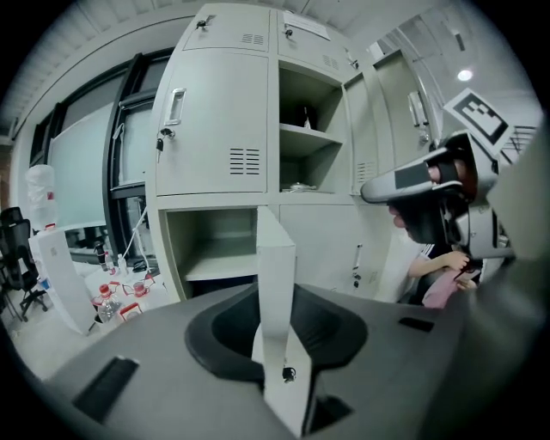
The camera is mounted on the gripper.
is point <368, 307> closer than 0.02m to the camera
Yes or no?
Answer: no
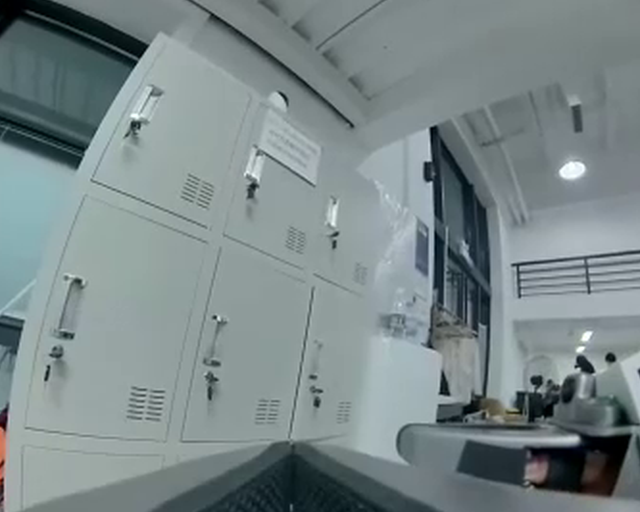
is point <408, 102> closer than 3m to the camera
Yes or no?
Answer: yes
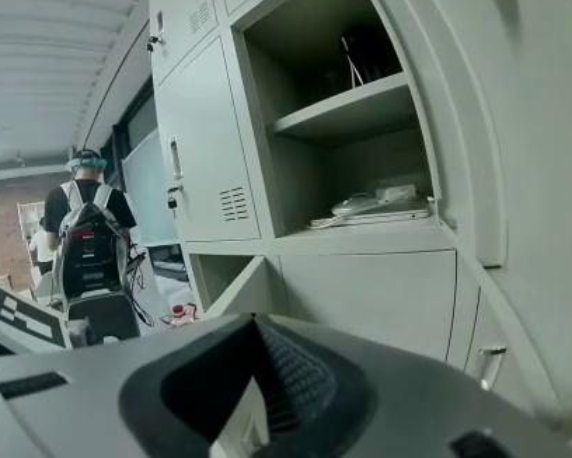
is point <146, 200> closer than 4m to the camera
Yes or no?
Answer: yes
